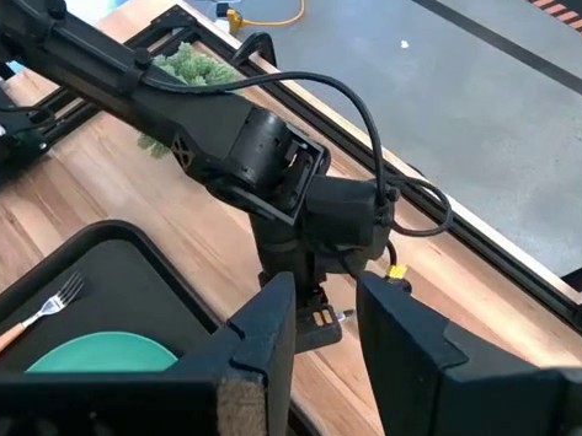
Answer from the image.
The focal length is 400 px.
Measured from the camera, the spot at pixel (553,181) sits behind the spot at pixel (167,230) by 90cm.
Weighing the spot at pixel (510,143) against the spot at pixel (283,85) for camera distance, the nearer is the spot at pixel (283,85).
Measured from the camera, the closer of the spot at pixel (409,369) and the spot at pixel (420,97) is the spot at pixel (409,369).
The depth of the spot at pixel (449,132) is 158cm.
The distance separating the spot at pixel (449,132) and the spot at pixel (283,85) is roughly 115cm.
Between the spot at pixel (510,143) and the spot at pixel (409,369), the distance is 171cm.
